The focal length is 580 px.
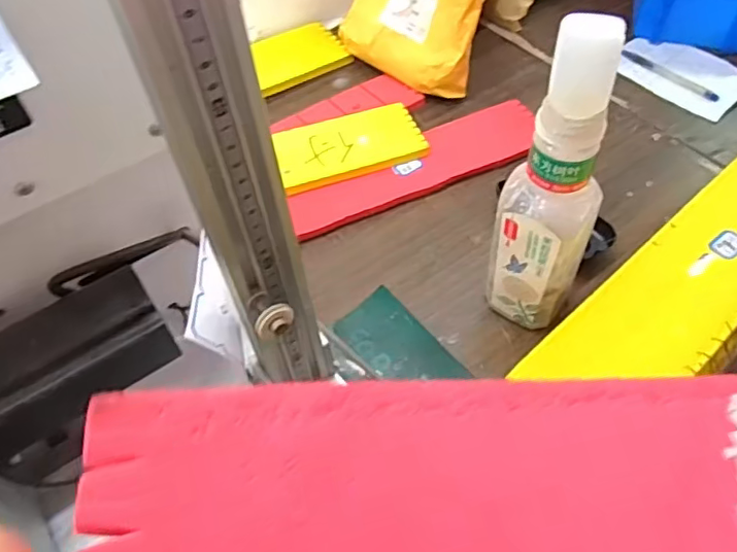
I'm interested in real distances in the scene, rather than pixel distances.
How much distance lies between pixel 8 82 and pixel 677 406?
0.876 ft

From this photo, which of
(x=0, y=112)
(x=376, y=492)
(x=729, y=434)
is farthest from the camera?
(x=0, y=112)

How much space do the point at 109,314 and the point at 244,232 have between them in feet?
0.411

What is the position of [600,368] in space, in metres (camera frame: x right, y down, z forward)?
(0.150, 0.059, 0.373)

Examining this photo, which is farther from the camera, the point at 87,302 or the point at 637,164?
the point at 637,164

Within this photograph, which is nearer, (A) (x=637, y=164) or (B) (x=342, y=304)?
(B) (x=342, y=304)

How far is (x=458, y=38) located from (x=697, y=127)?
10.94 inches

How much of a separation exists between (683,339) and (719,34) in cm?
48.5

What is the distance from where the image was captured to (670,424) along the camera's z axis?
159 mm

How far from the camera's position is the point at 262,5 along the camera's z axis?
0.677 meters

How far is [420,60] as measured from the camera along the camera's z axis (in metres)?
0.615

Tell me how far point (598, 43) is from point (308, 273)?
30.2 centimetres

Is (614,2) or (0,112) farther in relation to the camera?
(614,2)

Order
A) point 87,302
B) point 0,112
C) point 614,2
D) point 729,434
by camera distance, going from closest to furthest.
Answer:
point 729,434 < point 0,112 < point 87,302 < point 614,2

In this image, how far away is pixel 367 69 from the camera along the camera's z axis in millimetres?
685

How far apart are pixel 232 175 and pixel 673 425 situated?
19.0cm

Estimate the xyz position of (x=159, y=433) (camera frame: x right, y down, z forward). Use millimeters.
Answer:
(-37, 27, 107)

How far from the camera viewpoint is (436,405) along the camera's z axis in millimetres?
131

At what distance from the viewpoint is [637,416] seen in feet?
0.512

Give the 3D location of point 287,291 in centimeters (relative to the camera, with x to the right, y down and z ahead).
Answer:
(-4.5, 0.8, 33.2)

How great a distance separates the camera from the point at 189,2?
0.190 metres

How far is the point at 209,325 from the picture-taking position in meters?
0.322

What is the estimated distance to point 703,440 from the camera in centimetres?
16.1
